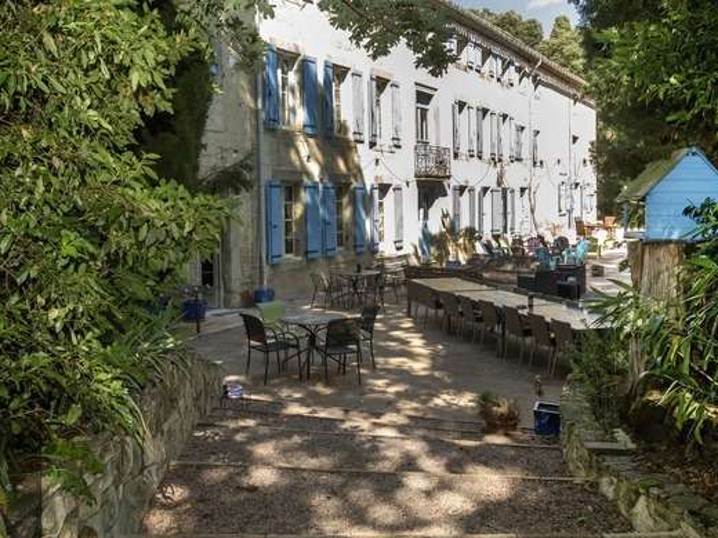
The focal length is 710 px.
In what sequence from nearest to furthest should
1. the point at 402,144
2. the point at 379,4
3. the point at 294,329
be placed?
the point at 379,4
the point at 294,329
the point at 402,144

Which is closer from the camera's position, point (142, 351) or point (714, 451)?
point (714, 451)

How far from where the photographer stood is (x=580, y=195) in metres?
35.8

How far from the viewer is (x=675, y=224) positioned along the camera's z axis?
4.55 m

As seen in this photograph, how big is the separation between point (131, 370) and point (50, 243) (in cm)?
82

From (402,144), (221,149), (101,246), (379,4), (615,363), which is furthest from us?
(402,144)

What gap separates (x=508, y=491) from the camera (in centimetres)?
470

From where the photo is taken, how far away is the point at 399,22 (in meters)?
4.83

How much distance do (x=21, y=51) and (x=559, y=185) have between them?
3135cm

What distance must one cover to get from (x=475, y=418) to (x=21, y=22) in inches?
204

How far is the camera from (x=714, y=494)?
3.81 metres

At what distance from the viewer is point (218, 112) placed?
45.5 feet

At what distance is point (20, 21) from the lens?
128 inches

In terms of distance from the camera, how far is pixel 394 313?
45.0ft

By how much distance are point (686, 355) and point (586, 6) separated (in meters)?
8.87

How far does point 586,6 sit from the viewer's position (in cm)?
1110

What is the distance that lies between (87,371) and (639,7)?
7632mm

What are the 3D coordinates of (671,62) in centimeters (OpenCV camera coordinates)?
(208, -137, 467)

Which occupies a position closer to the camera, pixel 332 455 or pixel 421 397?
pixel 332 455

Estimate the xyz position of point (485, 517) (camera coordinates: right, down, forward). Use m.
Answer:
(0.75, 1.48, 4.31)

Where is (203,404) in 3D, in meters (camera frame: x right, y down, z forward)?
(-1.41, 1.23, 6.50)

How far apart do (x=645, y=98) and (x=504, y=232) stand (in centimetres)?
2185

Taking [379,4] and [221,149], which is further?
[221,149]
